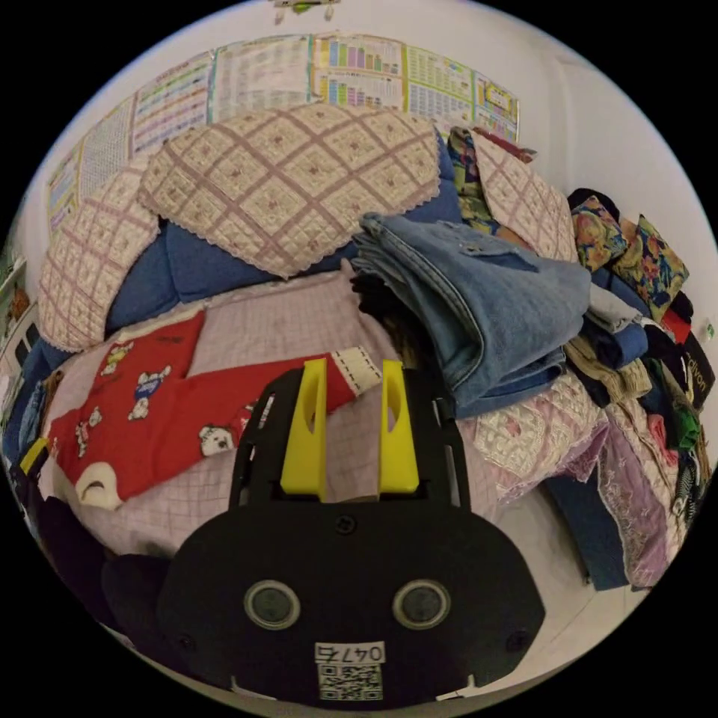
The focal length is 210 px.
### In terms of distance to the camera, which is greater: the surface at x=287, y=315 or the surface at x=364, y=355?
surface at x=287, y=315

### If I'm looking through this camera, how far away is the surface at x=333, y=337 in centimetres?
44.5

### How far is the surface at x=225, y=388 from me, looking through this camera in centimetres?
31.9

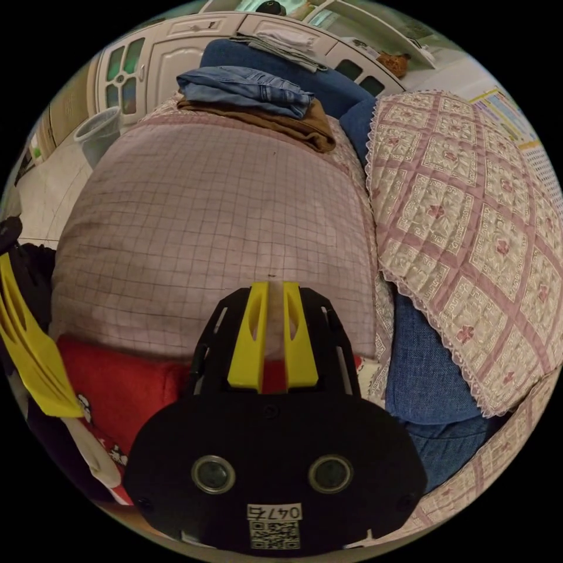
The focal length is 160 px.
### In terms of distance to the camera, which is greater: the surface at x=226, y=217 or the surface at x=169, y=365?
surface at x=226, y=217

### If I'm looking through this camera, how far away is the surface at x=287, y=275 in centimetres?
24.5

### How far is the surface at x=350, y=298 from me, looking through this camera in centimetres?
28.9

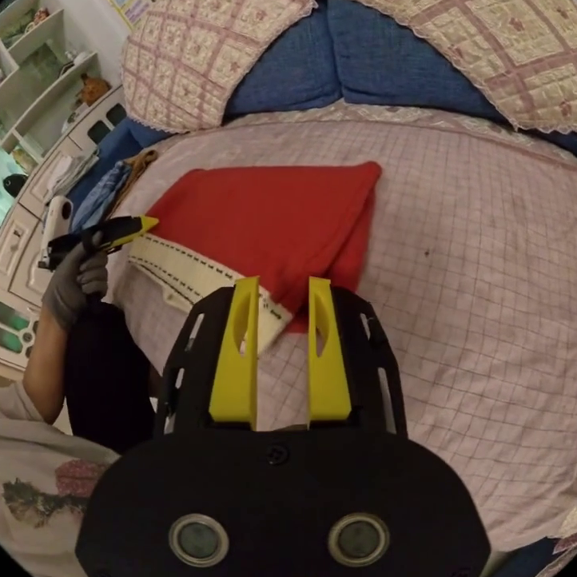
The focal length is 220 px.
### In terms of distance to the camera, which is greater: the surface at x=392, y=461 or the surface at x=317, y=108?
surface at x=317, y=108

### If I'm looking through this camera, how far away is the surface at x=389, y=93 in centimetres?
35.3

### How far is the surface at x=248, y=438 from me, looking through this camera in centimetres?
4.9

